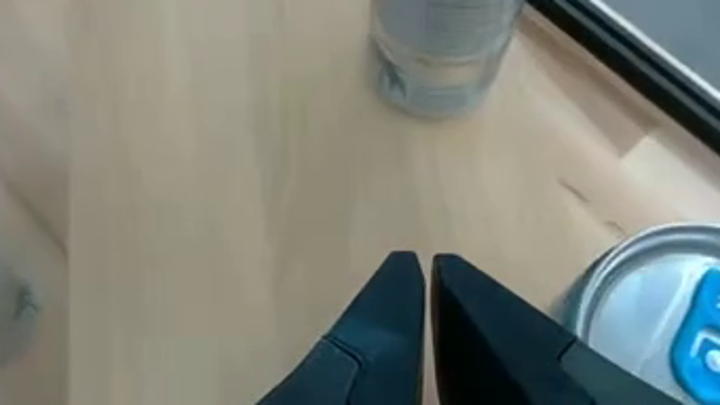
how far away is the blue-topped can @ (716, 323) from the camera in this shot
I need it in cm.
Approx. 12 centimetres.
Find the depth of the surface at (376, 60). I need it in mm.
Approx. 274 millimetres.
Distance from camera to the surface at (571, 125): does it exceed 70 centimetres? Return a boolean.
False
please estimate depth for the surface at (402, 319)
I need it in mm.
Approx. 81 millimetres.
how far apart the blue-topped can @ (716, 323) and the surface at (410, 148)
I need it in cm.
Approx. 17 centimetres.
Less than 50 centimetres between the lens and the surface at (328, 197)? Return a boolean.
True
